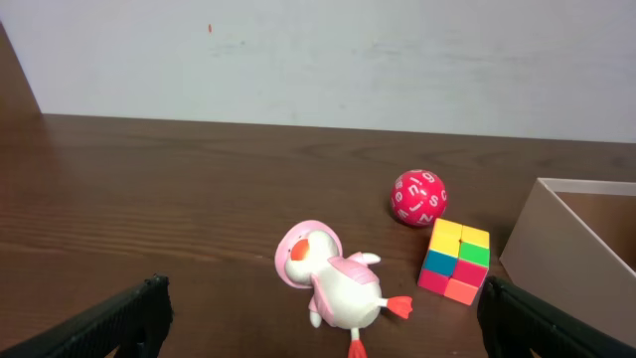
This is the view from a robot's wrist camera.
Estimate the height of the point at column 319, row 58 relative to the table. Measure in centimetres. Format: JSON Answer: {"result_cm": 12.6}
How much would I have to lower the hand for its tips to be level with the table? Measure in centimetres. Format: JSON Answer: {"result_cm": 16.5}
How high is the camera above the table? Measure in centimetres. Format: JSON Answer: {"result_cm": 24.5}
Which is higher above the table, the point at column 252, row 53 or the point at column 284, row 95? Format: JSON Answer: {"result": "point at column 252, row 53"}
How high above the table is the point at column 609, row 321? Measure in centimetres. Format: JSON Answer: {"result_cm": 6.0}
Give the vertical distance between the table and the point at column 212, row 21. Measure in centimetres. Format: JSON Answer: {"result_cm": 17.6}
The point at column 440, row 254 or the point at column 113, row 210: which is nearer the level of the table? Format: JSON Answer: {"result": "point at column 113, row 210"}
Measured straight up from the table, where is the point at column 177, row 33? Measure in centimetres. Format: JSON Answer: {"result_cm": 15.6}
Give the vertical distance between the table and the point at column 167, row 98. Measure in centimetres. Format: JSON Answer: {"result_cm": 4.5}
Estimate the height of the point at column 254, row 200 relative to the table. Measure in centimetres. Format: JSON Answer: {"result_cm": 0.0}
